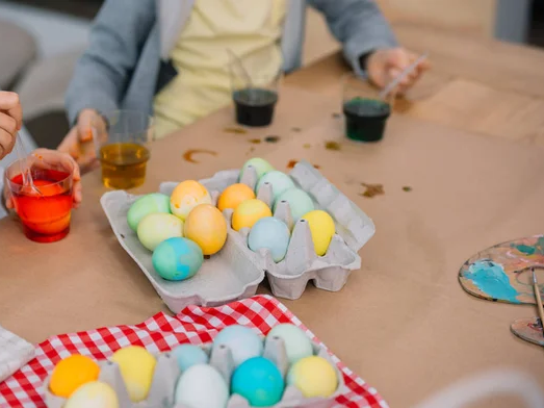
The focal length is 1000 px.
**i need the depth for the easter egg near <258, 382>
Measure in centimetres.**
84.0

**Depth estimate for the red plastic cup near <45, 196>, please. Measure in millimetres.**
1064

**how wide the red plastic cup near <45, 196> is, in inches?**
2.5

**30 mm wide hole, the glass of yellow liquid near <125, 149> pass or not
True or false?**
false

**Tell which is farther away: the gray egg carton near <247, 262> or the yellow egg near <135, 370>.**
gray egg carton

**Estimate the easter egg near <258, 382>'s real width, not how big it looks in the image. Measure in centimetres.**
4.5

